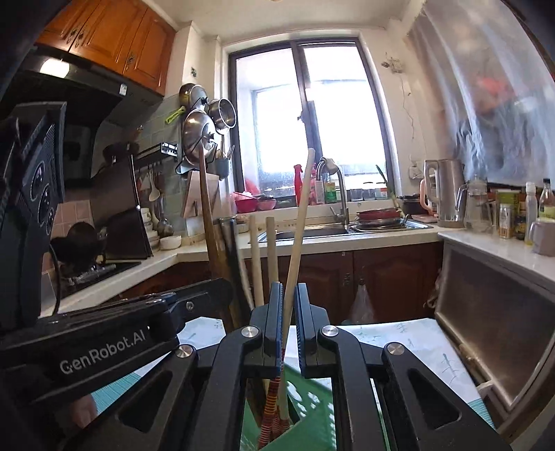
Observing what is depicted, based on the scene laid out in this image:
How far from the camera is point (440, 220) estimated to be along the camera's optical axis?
1.005 metres

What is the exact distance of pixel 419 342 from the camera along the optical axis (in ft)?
1.102

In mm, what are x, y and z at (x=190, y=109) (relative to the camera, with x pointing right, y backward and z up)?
(-722, -1338, 996)

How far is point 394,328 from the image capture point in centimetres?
40.7

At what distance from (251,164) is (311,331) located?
6.479 ft

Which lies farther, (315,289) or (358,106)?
(358,106)

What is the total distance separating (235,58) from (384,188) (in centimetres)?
213.2

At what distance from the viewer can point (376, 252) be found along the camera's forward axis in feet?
2.975

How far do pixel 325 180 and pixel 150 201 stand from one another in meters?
1.255

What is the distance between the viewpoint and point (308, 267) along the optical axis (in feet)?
3.101

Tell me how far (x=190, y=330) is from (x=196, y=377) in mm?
497

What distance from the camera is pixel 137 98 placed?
120.4 cm

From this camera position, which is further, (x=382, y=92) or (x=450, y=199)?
(x=382, y=92)

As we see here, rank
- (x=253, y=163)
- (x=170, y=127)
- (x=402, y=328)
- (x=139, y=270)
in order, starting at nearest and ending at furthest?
(x=402, y=328) < (x=139, y=270) < (x=170, y=127) < (x=253, y=163)

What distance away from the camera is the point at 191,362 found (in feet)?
0.205

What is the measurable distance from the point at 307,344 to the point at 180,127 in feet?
5.592

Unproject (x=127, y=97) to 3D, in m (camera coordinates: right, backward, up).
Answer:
(-1.282, -1.123, 1.149)

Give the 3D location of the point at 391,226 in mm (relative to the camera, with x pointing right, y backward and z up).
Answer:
(595, -1102, 67)

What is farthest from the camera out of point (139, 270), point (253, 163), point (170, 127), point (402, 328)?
point (253, 163)

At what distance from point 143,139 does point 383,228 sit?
1.889 m

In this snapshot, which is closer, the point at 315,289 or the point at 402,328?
the point at 402,328

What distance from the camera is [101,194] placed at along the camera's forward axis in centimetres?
107.9

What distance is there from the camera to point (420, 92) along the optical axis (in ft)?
3.657
